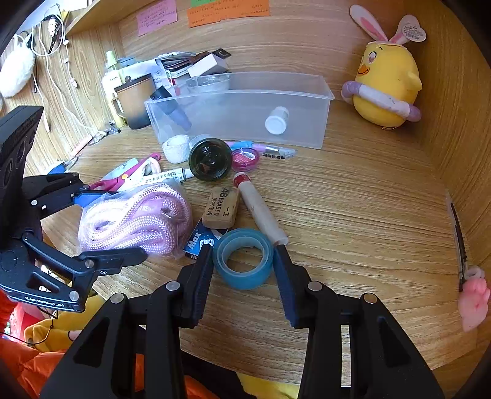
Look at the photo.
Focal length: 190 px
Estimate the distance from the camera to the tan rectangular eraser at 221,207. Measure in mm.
approx. 149 mm
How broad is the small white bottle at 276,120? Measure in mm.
approx. 26 mm
